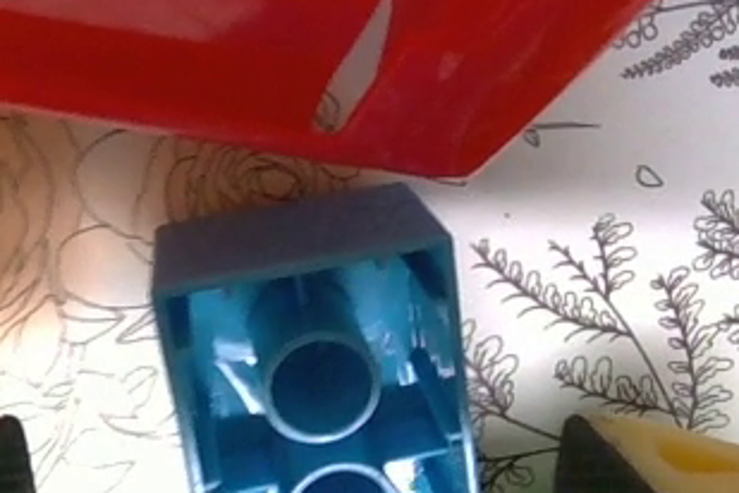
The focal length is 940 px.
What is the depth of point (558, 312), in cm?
12.6
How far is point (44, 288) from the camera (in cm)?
11.7
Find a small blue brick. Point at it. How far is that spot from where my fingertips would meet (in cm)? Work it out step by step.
Where the fingertips would meet: at (293, 459), depth ≈ 9.4 cm
Small blue brick: at (307, 319), depth ≈ 9.7 cm
Ahead = object depth − fingertip depth = 9.7 − 9.4 = 0.3 cm
Right of the fingertips ≈ 0.1 cm
Down from the fingertips ≈ -1.3 cm
Total distance = √(ahead² + right² + down²) = √(0.3² + 0.1² + (-1.3)²) = 1.3 cm
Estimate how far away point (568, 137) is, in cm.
12.0
